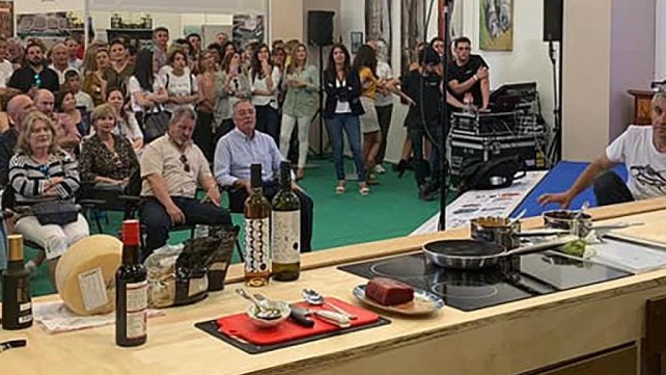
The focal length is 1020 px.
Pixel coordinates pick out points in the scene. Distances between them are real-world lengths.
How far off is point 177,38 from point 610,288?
10456 mm

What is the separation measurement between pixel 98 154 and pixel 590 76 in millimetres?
4088

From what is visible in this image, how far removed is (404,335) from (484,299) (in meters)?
0.33

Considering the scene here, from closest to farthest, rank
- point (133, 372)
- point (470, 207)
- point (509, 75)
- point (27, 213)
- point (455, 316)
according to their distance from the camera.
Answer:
point (133, 372), point (455, 316), point (27, 213), point (470, 207), point (509, 75)

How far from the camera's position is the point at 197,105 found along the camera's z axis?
382 inches

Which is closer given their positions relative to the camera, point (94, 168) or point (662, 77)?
point (94, 168)

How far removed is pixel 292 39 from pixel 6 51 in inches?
165

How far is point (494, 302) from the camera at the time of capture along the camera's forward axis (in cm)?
226

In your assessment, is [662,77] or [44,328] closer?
[44,328]

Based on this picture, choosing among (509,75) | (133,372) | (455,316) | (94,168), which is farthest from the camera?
(509,75)

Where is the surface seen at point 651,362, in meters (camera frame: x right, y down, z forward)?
(1.02, 0.56, 3.23)

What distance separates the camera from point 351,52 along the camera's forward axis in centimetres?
1268

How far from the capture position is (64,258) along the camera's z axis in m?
2.18

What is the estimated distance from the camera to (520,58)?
34.6 ft

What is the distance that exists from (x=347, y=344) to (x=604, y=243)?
3.92ft

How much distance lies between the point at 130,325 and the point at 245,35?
33.2 feet

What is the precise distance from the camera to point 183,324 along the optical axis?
2107 millimetres

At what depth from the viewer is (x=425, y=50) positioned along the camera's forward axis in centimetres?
997

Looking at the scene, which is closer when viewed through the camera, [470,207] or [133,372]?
[133,372]

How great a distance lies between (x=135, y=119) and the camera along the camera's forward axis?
8487 mm

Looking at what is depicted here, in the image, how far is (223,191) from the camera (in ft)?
21.9

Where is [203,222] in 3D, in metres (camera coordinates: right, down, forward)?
(-0.72, 0.20, 5.76)

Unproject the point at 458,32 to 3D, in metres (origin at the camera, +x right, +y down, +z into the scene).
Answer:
(1.38, -1.71, 11.32)
